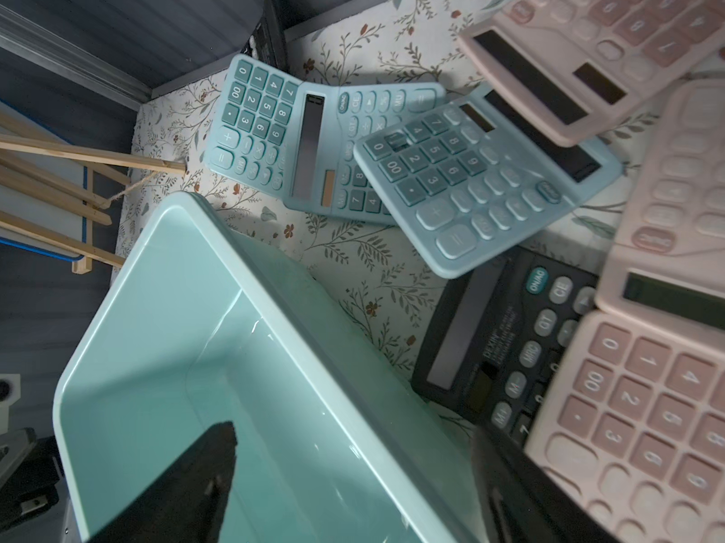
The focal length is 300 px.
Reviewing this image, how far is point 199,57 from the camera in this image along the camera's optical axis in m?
0.526

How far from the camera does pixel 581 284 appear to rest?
200mm

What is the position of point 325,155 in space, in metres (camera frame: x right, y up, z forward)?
(-0.038, 0.109, 0.303)

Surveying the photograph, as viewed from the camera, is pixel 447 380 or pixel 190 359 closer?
pixel 447 380

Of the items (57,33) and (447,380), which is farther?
(57,33)

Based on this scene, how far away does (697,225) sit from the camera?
0.571ft

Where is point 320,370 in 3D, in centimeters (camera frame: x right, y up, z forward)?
(-2.0, -4.3, 14.4)

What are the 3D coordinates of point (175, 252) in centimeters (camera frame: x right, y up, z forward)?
(-14.8, 1.4, 23.7)

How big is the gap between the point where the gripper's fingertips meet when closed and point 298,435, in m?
0.243

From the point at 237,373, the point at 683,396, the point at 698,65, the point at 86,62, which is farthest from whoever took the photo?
the point at 86,62

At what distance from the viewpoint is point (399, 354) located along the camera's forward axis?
283mm

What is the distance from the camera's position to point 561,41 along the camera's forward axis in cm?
21.3

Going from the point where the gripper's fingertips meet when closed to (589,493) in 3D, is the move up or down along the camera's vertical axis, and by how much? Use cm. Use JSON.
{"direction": "down", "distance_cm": 7.0}

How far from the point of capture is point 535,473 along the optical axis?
76 mm

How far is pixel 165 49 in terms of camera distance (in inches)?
20.35

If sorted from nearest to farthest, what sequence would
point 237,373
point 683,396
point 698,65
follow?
1. point 683,396
2. point 698,65
3. point 237,373

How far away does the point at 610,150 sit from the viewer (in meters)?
0.209

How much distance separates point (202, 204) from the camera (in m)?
0.204

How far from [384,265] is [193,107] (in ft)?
1.500

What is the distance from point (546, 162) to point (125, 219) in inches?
29.10

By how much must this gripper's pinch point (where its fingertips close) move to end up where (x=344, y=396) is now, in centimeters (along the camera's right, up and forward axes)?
(-0.7, -0.3, 4.1)

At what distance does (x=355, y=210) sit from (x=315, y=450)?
219 mm

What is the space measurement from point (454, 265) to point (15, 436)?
0.402 m

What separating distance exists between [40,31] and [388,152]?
0.708 metres

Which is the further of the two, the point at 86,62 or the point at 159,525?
the point at 86,62

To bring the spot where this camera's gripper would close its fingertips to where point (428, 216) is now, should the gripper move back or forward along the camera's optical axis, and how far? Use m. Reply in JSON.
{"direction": "forward", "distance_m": 0.098}

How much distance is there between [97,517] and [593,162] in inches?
15.97
